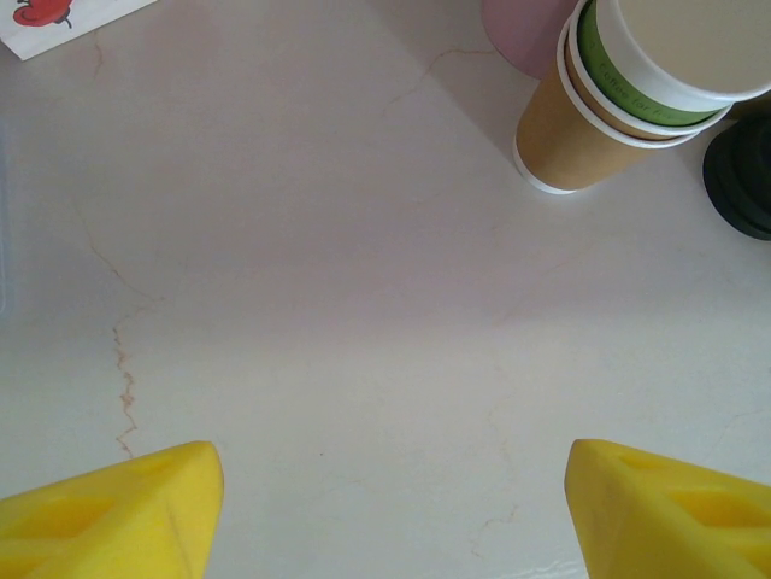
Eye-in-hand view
Could you tell me how far to the left or right the white paper bag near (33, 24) is from the fingers (cm)?
Answer:
20.7cm to the left.
find the forward offset of the tan lidless paper cup near (569, 150) from the fingertips along the gripper's axis
I need it in cm.
Answer:
19.7cm.
image from the wrist: is it up or down to get on the tan lidless paper cup near (569, 150)
Answer:
Up.
In the camera on the hand, the white paper bag is how much up or down from the gripper center line (cm)?
Answer:
9.2cm up.
How much approach distance remains between the fingertips and the white paper bag (cm)?
Answer:
23.9cm.
